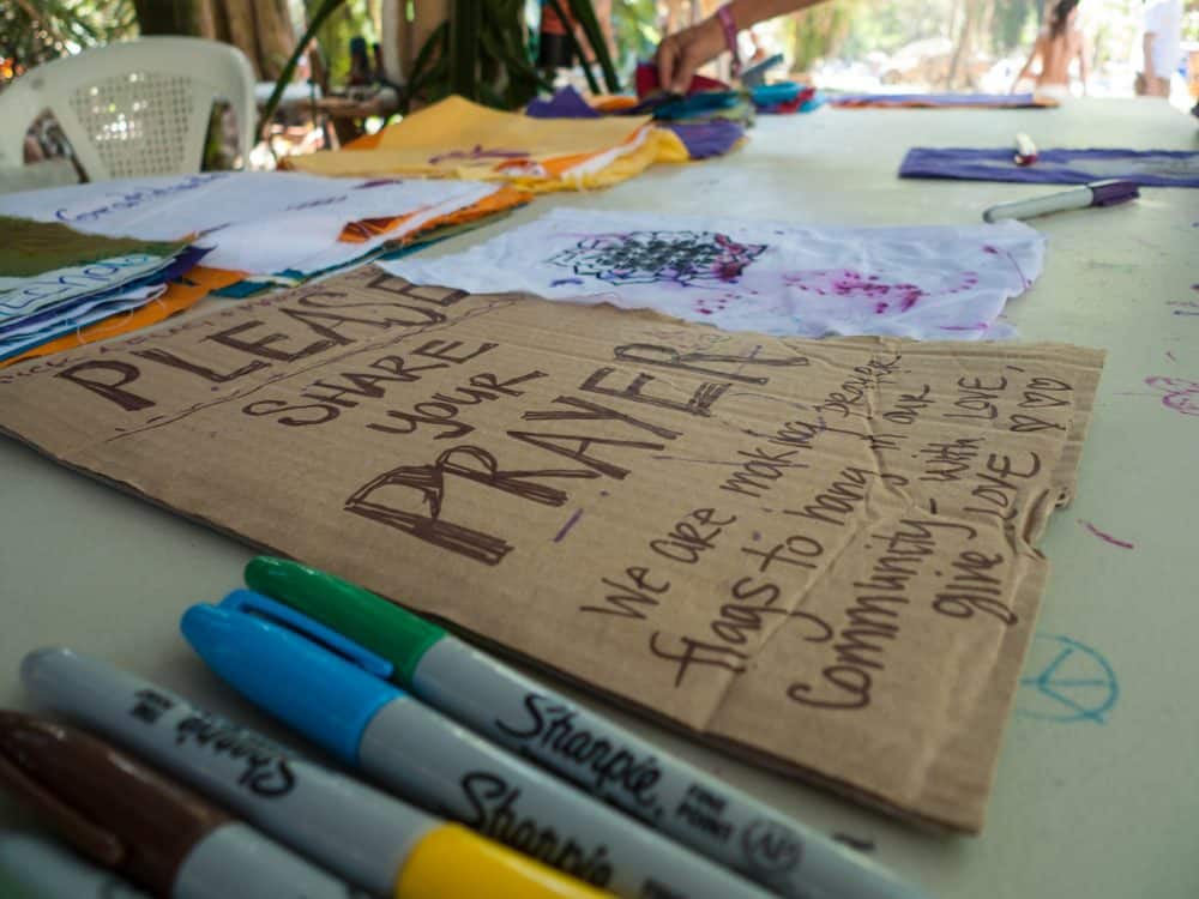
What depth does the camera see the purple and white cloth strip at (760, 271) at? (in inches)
Estimated at 22.7 in.
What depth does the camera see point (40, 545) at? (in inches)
Estimated at 15.1 in.
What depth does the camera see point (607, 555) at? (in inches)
Estimated at 14.2 in.
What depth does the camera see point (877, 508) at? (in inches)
Estimated at 14.8 in.
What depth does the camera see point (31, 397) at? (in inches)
Estimated at 17.4 in.
